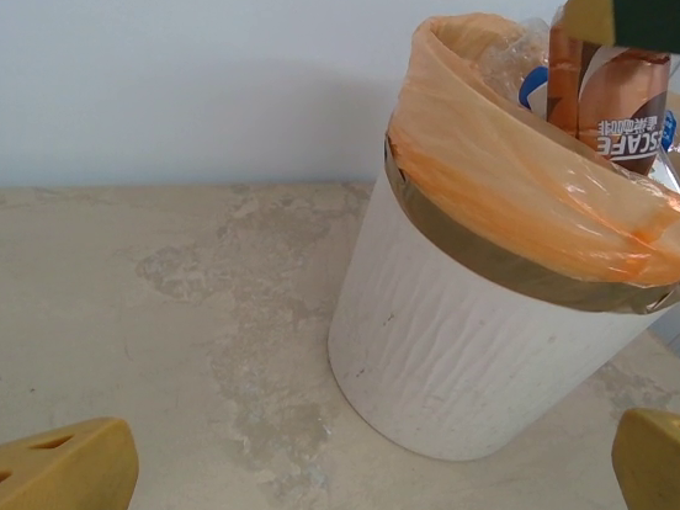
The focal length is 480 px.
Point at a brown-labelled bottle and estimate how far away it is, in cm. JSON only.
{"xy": [607, 90], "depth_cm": 23.7}
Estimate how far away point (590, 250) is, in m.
0.254
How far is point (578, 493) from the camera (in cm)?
44.9
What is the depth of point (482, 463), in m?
0.439
